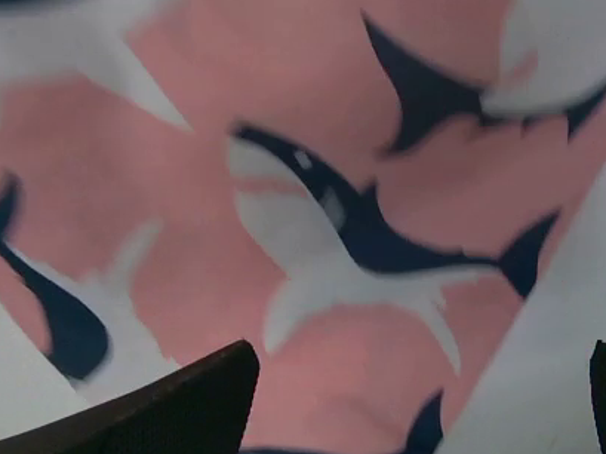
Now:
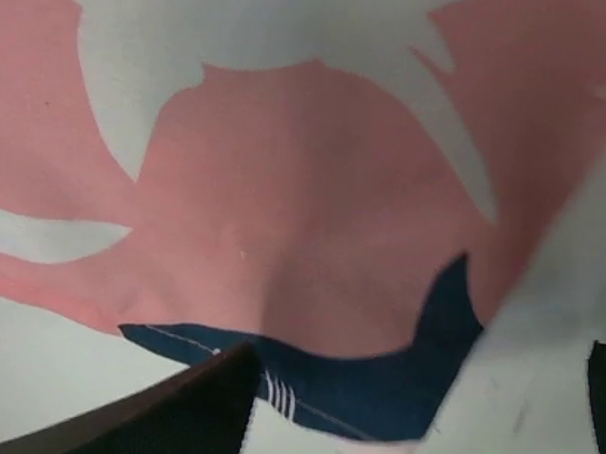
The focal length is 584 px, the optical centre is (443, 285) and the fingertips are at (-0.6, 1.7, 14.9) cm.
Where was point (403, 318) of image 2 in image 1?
[400, 432]
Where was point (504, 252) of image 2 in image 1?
[460, 389]
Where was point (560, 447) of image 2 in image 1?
out of view
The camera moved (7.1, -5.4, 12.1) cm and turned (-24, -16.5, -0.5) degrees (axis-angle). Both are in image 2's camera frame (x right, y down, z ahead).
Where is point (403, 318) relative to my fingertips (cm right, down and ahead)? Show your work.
Match in image 1: (400, 432)
Lens distortion: small
Corrected for the turn = (400, 432) rotated by (24, 16.5, 0.5) degrees = (572, 182)
Parallax in x = 572 - 403 = 169 px
Pixels from centre = 572 - 443 = 129 px
Depth = (focal length · move right - pixels from centre · move ahead) / parallax = (584 · 7.1 - 129 · 12.1) / 169 = (4146.4 - 1560.9) / 169 = 2585.5 / 169 = 15.3 cm
Right of the camera = (x - centre x) · depth / focal length = (403 - 443) · 15.3 / 584 = -1.0 cm
Down from the camera = (y - centre y) · depth / focal length = (318 - 285) · 15.3 / 584 = 0.9 cm
Offset = (right, down, depth) - fingertips = (-1.0, 0.9, 15.3) - (-0.6, 1.7, 14.9) = (-0.4, -0.8, 0.4) cm
Between the fingers? maybe
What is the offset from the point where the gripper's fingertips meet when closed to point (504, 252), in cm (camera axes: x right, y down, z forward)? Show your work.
Match in image 1: (460, 389)
Lens distortion: small
Corrected for the turn = (460, 389) rotated by (24, 16.5, 0.5) degrees = (639, 139)
Parallax in x = 639 - 504 = 135 px
Pixels from centre = 639 - 443 = 196 px
Depth = (focal length · move right - pixels from centre · move ahead) / parallax = (584 · 7.1 - 196 · 12.1) / 135 = (4146.4 - 2371.6) / 135 = 1774.8 / 135 = 13.1 cm
Right of the camera = (x - centre x) · depth / focal length = (504 - 443) · 13.1 / 584 = 1.4 cm
Down from the camera = (y - centre y) · depth / focal length = (252 - 285) · 13.1 / 584 = -0.7 cm
Offset = (right, down, depth) - fingertips = (1.4, -0.7, 13.1) - (-0.6, 1.7, 14.9) = (2.0, -2.4, -1.8) cm
Between the fingers? no
